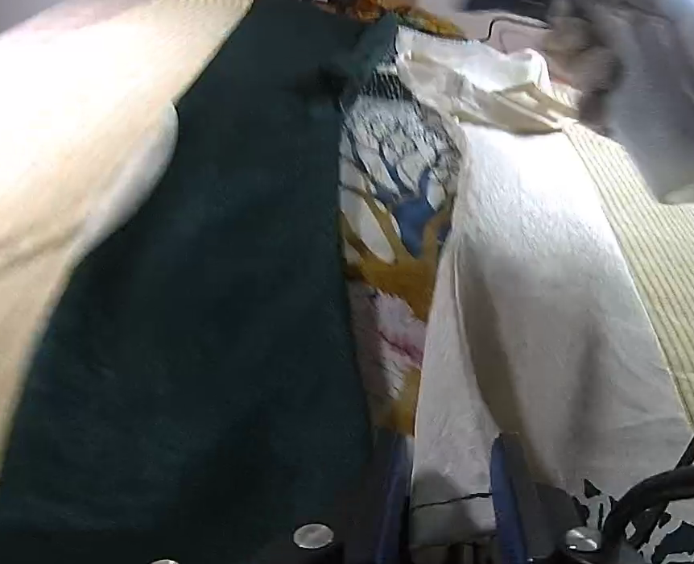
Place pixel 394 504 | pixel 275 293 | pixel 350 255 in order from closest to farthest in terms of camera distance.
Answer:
1. pixel 394 504
2. pixel 275 293
3. pixel 350 255

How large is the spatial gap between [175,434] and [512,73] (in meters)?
0.483

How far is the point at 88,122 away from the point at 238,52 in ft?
0.456

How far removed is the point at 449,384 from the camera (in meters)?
0.158

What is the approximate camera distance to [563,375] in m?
0.181

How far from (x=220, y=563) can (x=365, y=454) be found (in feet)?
0.169

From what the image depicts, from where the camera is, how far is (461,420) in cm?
14.4

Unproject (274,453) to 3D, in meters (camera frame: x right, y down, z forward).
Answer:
(-0.022, 0.048, 0.135)

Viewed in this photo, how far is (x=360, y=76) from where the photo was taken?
32.4cm

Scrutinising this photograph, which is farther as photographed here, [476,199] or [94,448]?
[476,199]

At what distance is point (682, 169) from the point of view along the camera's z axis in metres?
0.193

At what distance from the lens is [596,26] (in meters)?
0.208

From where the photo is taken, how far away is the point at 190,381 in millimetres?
147

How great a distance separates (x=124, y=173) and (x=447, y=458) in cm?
19.0

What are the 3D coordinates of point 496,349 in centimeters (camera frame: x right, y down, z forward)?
(5.7, 2.6, 18.4)

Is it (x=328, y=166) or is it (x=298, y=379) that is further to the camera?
(x=328, y=166)

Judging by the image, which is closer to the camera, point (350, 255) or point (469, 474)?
point (469, 474)

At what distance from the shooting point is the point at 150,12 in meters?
0.398

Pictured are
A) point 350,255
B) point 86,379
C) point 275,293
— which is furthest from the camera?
point 350,255

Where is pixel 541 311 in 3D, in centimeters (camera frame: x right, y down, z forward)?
(8.6, 1.3, 20.6)

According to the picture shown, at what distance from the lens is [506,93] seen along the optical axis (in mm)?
420

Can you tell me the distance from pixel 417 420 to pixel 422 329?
0.044 m

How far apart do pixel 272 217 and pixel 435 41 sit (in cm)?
38.1
